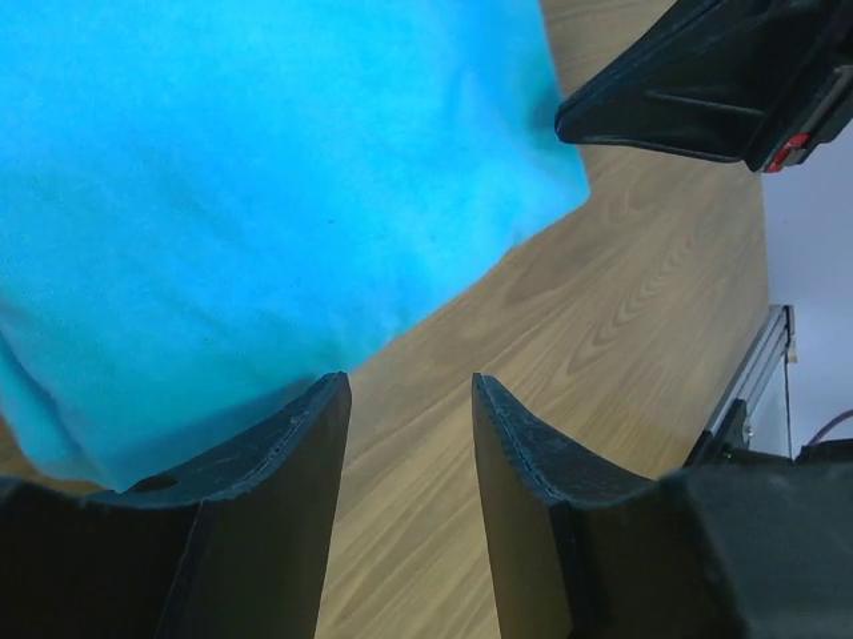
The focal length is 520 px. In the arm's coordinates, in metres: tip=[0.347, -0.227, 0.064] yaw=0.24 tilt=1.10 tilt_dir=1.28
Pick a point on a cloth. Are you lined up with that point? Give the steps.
Cloth: at (249, 187)
Where the gripper would land if it went straight down: (369, 378)
Gap right in the picture ≈ -0.037 m
Gap up in the picture ≈ 0.053 m
Picture right, in the arm's axes = (cos(yaw), sin(yaw)) = (cos(0.24), sin(0.24)) = (0.971, 0.238)
Picture up, in the arm's axes = (-sin(yaw), cos(yaw)) = (-0.238, 0.971)
Move = gap right · picture right + gap up · picture up = -0.037 · (0.971, 0.238) + 0.053 · (-0.238, 0.971) = (-0.049, 0.043) m
Target = tip + move = (0.347, -0.227) + (-0.049, 0.043) = (0.298, -0.184) m
Distance to move = √((-0.049)² + 0.043²) = 0.065 m
Lined up (within 0.02 m)? 0.065 ≥ 0.02, so no
